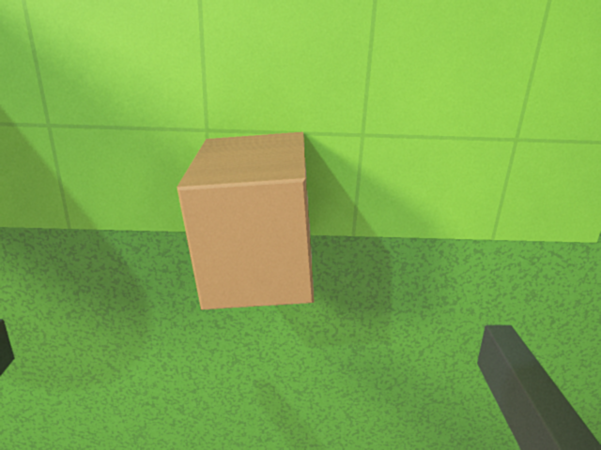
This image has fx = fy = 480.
Compute the norm of the vector from the spot at pixel (376,326) to the block located at (249,221). I need it in centimetres.
Answer: About 9.7cm.
Compute the norm of the vector from the spot at pixel (269,192) to the spot at pixel (118,299). I need it in centimetres.
Answer: About 10.3cm.
Compute the norm of the vector from the spot at pixel (122,10) to the spot at pixel (219,244). I need it in centimetres.
Answer: About 7.9cm.
Compute the norm of the vector from the spot at pixel (245,372) to the spot at pixel (530,3). I need it in centimetres.
Answer: About 17.5cm.
Could you estimate how far the block located at (249,221) is from the camera in centimetres?
Answer: About 12.8cm.
At what distance from the camera does the spot at pixel (122,10) appear in centimetres?
Answer: About 14.6cm.
Is the spot at pixel (118,299) more distant from the camera than 40cm? True or false?
Answer: False.
